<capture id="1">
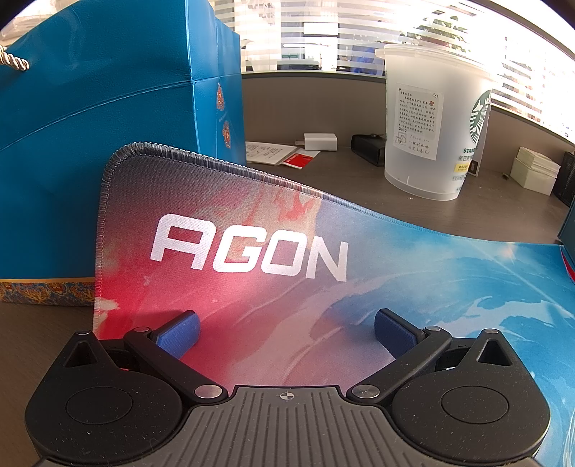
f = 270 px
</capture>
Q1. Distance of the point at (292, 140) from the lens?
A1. 44 centimeters

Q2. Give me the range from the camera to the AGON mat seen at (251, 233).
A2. 14 centimeters

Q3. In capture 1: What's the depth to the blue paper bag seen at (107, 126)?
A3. 9 centimeters

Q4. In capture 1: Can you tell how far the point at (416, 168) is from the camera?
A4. 28 centimeters

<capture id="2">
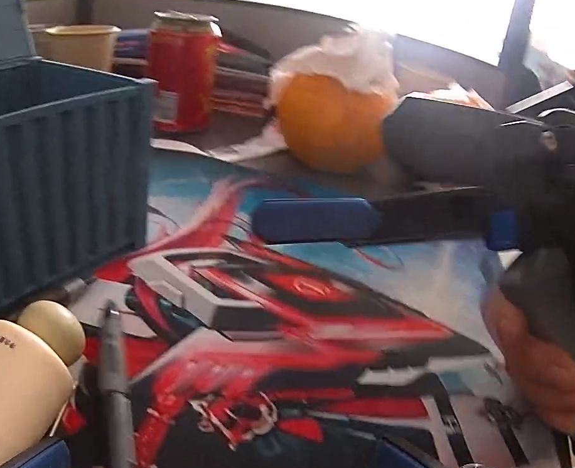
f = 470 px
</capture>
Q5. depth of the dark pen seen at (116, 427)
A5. 14 centimeters

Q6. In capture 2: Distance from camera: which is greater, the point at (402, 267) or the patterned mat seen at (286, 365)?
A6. the point at (402, 267)

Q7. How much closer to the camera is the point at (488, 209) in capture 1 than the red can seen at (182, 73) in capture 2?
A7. 12 centimeters

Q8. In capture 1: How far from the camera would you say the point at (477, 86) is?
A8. 19 centimeters

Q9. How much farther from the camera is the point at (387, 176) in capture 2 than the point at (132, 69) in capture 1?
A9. 36 centimeters

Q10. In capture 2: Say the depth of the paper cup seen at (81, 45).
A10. 42 centimeters

